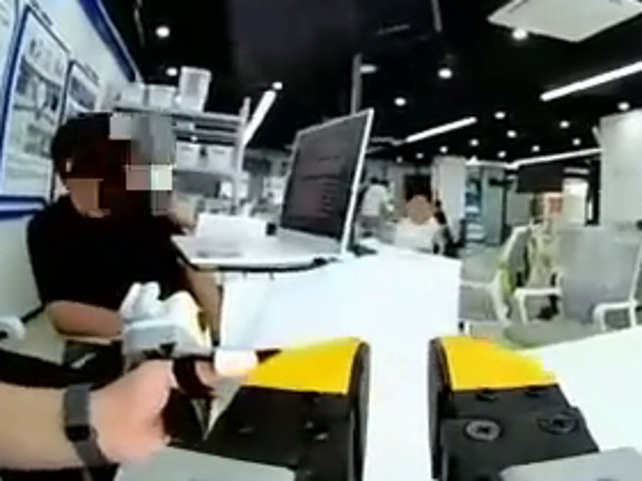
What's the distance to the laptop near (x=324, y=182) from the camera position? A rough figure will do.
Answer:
~89 centimeters
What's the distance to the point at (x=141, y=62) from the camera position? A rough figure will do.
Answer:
~528 centimeters
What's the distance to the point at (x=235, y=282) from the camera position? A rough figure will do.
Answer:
~47 centimeters
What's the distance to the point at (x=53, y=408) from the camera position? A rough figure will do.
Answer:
~34 centimeters
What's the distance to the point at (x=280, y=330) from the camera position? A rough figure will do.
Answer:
~44 centimeters
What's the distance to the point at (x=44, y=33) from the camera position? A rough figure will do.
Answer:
~247 centimeters
